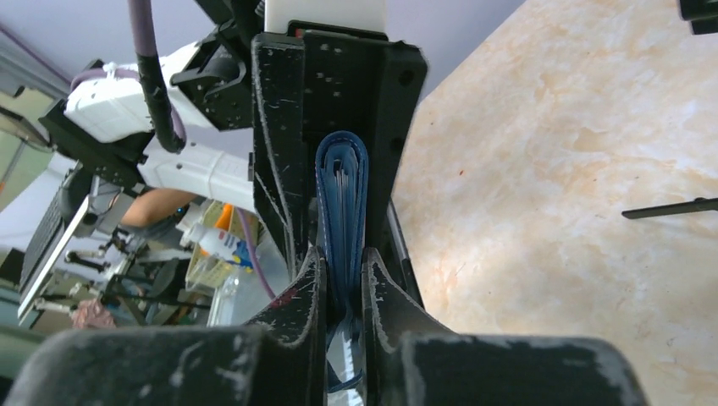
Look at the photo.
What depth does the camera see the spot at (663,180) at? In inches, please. 11.8 in
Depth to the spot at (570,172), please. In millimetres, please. 369 mm
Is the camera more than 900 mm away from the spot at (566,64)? no
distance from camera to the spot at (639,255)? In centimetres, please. 28.6 cm
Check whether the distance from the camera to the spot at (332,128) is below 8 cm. no
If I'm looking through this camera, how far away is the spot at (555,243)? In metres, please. 0.343 m
